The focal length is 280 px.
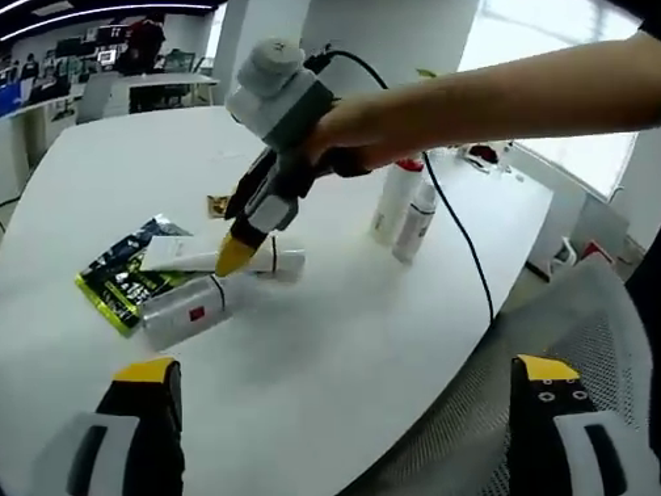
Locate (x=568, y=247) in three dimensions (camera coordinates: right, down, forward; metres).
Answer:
(1.363, 0.013, 1.160)

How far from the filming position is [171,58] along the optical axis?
2671mm

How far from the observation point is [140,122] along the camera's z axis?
0.68m

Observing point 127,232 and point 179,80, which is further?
point 179,80

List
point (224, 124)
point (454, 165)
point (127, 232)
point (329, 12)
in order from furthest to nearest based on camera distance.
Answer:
point (329, 12) > point (454, 165) > point (224, 124) > point (127, 232)

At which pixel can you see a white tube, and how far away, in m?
(194, 256), 0.277 m

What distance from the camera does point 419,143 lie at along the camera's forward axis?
0.636ft

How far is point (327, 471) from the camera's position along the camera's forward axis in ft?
0.51

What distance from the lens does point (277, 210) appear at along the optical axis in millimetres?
223

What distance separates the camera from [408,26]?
2158 mm

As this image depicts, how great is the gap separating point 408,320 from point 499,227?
448mm

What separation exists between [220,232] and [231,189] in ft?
0.42

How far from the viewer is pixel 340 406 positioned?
0.667 feet

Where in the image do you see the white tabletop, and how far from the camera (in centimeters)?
[341,356], 24.4 centimeters

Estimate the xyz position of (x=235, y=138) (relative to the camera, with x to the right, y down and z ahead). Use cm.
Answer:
(-25.7, -28.8, 66.9)

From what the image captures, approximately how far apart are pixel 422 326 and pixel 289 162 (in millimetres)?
224

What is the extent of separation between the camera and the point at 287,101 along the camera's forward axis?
179 mm

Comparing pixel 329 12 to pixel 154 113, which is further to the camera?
pixel 329 12

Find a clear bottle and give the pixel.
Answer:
(184,316)

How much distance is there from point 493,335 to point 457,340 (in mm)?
71
